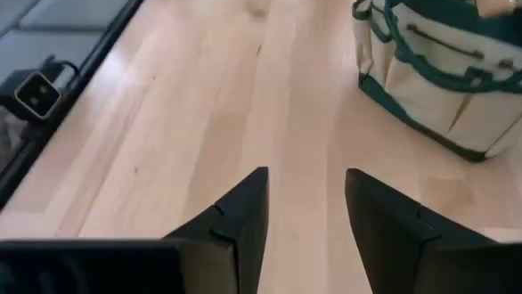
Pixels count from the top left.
For the next grasp on the bag at pixel 454,79, shift left or shift right?
(A) right
(B) left
A
How should the TCP move vertically in its camera image, up or down, to point straight at the bag at pixel 454,79?
(A) up
(B) down
A
Along the approach direction, how far is the bag at pixel 454,79 past the fingertips?
(A) 14.5 centimeters
(B) 30.2 centimeters
A
